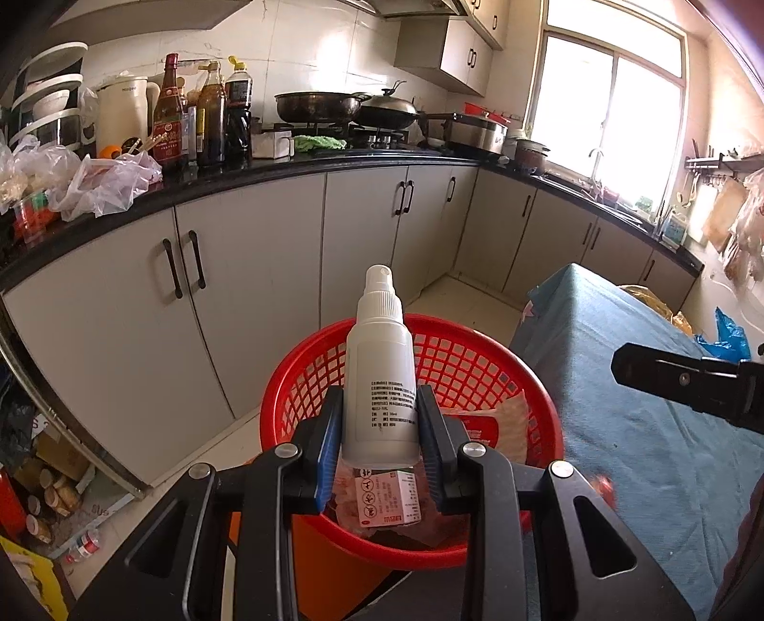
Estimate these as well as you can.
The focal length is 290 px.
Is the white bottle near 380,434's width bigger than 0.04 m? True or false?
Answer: false
